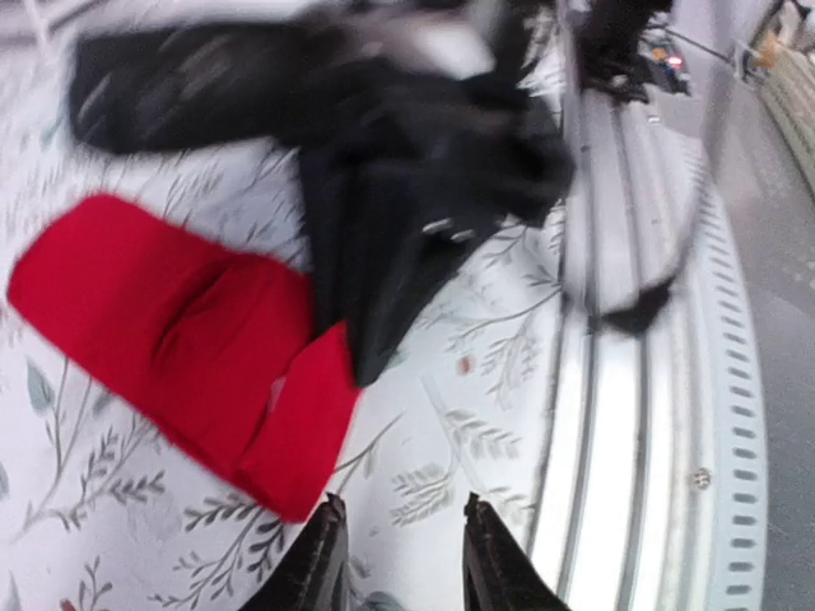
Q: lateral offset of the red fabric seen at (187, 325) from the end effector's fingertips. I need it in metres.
0.088 metres to the left
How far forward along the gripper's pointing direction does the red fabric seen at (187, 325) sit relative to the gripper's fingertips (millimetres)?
79 millimetres
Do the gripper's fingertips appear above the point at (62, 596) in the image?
yes
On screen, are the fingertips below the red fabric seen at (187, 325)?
yes
